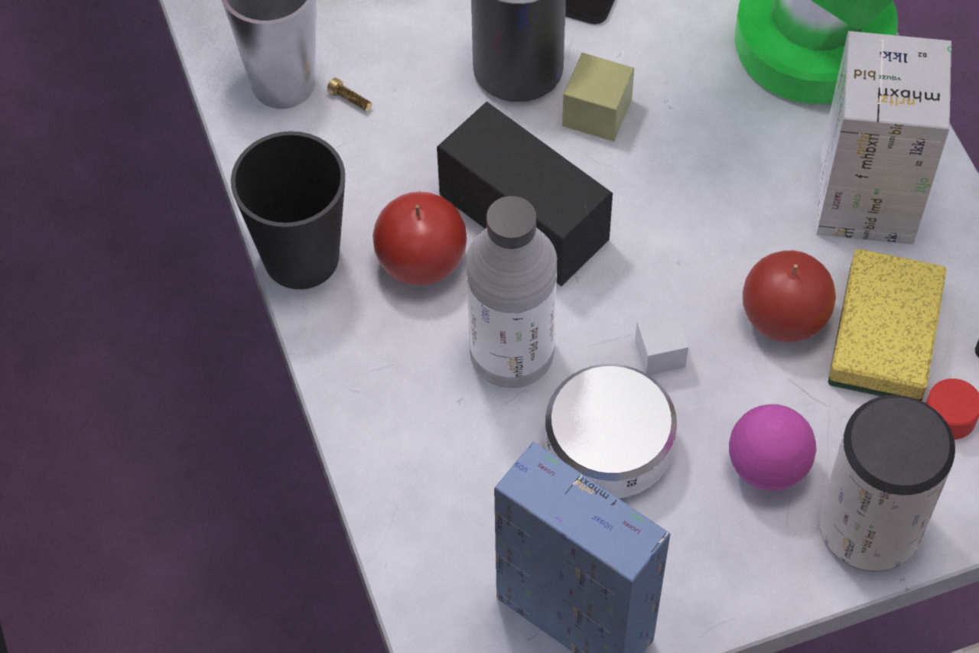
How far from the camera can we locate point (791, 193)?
146.5 centimetres

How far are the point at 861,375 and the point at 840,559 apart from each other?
12.6 centimetres

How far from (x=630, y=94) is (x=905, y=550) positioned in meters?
0.396

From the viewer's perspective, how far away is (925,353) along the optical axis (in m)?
1.372

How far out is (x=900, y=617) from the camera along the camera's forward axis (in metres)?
1.974

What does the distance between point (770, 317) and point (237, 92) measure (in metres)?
0.428

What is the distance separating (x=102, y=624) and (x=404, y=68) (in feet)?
2.374

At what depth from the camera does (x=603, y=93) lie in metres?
1.462

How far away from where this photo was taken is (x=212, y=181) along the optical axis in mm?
2229

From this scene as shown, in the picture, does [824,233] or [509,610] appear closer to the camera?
[509,610]

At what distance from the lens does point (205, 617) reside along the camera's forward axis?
198.2 cm

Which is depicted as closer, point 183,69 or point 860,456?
point 860,456

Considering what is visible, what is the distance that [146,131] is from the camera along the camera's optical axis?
226.2cm

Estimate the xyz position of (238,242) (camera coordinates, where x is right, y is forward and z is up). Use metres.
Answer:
(-0.264, 2.191, 0.089)

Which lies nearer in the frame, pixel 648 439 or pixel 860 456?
pixel 860 456

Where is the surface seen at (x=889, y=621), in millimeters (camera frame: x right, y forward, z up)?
(378, 1972, -279)

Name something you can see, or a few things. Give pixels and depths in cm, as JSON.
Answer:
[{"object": "bottle", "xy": [512, 296], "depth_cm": 128.9}, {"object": "bolt", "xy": [348, 94], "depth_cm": 150.1}]

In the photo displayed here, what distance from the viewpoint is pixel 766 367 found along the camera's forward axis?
4.582 feet
